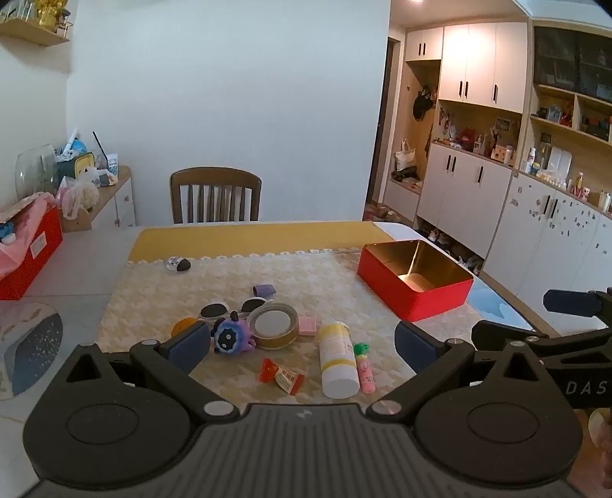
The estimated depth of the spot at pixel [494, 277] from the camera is 1.96m.
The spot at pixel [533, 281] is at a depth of 1.60m.
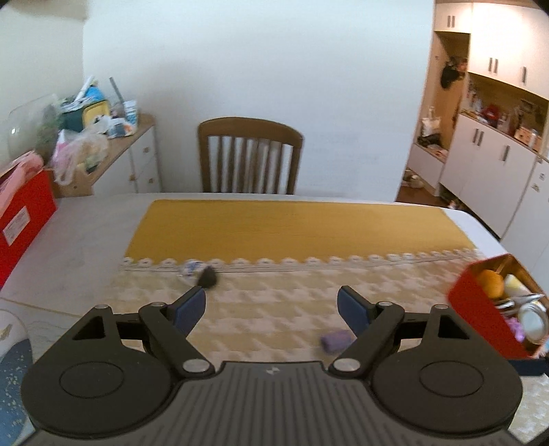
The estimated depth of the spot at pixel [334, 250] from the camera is 0.39m.
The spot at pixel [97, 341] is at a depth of 0.06m.
